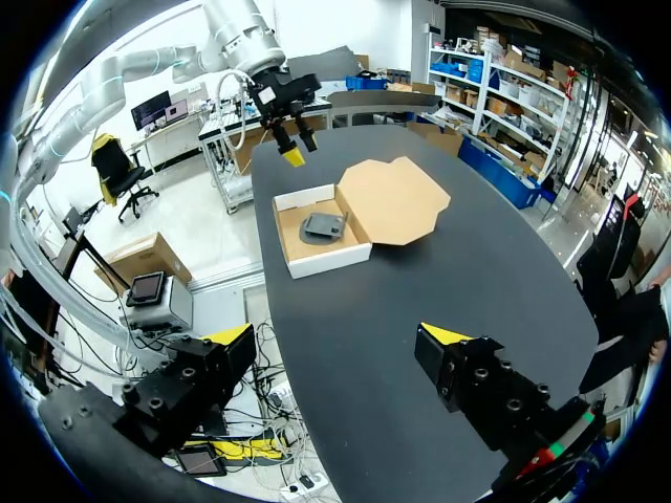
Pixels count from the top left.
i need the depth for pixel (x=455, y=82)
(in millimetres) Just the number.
2318
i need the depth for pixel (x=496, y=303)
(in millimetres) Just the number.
323
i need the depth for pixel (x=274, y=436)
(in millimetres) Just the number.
675
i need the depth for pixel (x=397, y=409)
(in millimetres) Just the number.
232
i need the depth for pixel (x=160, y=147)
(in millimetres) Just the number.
2393
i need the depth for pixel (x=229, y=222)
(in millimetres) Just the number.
1628
